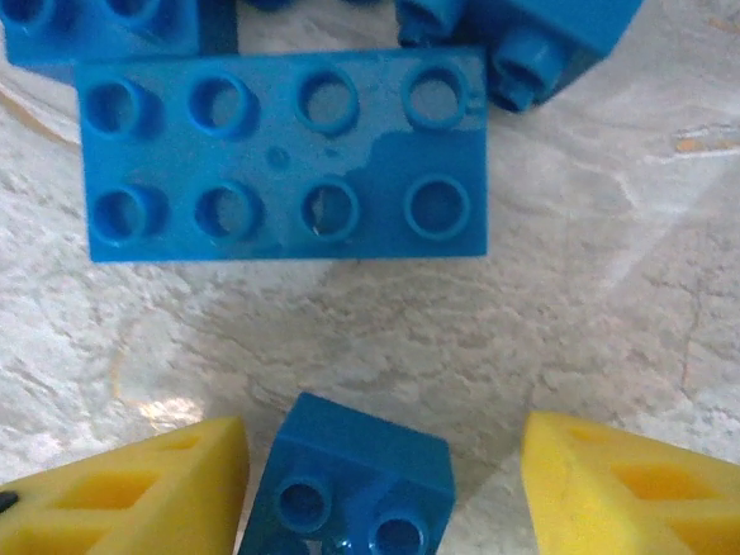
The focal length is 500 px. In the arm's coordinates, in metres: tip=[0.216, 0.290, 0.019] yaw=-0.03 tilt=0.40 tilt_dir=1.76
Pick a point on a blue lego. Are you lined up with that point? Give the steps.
Blue lego: at (356, 484)
Going straight down, the gripper lands at: (384, 438)
Offset right in the picture ≈ -0.003 m
Offset up in the picture ≈ -0.001 m
Picture right, in the arm's axes = (cos(yaw), sin(yaw)) = (cos(-0.03), sin(-0.03)) = (1.000, -0.030)
Picture up, in the arm's axes = (-sin(yaw), cos(yaw)) = (0.030, 1.000)
Move = offset right · picture right + offset up · picture up = -0.003 · (1.000, -0.030) + (-0.001) · (0.030, 1.000) = (-0.003, -0.001) m
Goal = tip + move = (0.216, 0.290) + (-0.003, -0.001) = (0.213, 0.289) m
Length of the move = √((-0.003)² + (-0.001)²) = 0.003 m
Lined up (within 0.02 m)? 0.003 < 0.02, so yes
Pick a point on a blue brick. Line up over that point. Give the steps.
Blue brick: at (336, 155)
Going straight down, the gripper lands at: (384, 438)
Offset right in the picture ≈ -0.005 m
Offset up in the picture ≈ 0.051 m
Picture right, in the arm's axes = (cos(yaw), sin(yaw)) = (cos(-0.03), sin(-0.03)) = (1.000, -0.030)
Picture up, in the arm's axes = (-sin(yaw), cos(yaw)) = (0.030, 1.000)
Move = offset right · picture right + offset up · picture up = -0.005 · (1.000, -0.030) + 0.051 · (0.030, 1.000) = (-0.003, 0.051) m
Goal = tip + move = (0.216, 0.290) + (-0.003, 0.051) = (0.213, 0.341) m
Length of the move = √((-0.003)² + 0.051²) = 0.051 m
Lined up already (within 0.02 m)? 0.051 ≥ 0.02, so no
